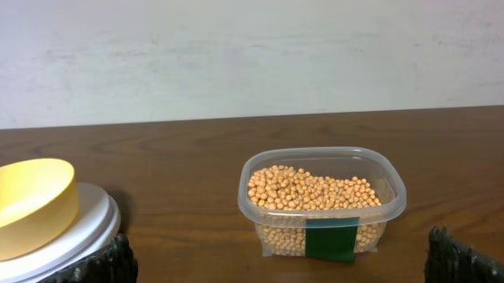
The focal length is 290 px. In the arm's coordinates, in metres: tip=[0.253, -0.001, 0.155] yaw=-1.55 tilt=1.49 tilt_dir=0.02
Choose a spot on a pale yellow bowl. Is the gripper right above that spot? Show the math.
Pale yellow bowl: at (23, 203)
Where the gripper would land: below the picture
Offset right in the picture ~ -0.284 m
Offset up in the picture ~ 0.188 m
Picture right, in the arm's axes = (cos(yaw), sin(yaw)) = (cos(-1.55), sin(-1.55)) = (0.021, -1.000)
Picture up, in the arm's axes = (-sin(yaw), cos(yaw)) = (1.000, 0.021)
Move = offset right * picture right + offset up * picture up = -0.284 * (0.021, -1.000) + 0.188 * (1.000, 0.021) = (0.182, 0.288) m
New position = tip + move = (0.253, -0.001) + (0.182, 0.288) = (0.435, 0.287) m
Length of the move = sqrt(0.182**2 + 0.288**2) = 0.341 m
Lined up (within 0.02 m)? 0.341 >= 0.02, so no
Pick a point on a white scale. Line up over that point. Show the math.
White scale: at (18, 271)
Where the gripper would land: below the picture
Offset right in the picture ~ -0.240 m
Offset up in the picture ~ 0.112 m
Picture right, in the arm's axes = (cos(yaw), sin(yaw)) = (cos(-1.55), sin(-1.55)) = (0.021, -1.000)
Picture up, in the arm's axes = (-sin(yaw), cos(yaw)) = (1.000, 0.021)
Move = offset right * picture right + offset up * picture up = -0.240 * (0.021, -1.000) + 0.112 * (1.000, 0.021) = (0.107, 0.242) m
New position = tip + move = (0.253, -0.001) + (0.107, 0.242) = (0.360, 0.241) m
Length of the move = sqrt(0.107**2 + 0.242**2) = 0.265 m
Lined up to begin with (within 0.02 m)? 0.265 >= 0.02, so no
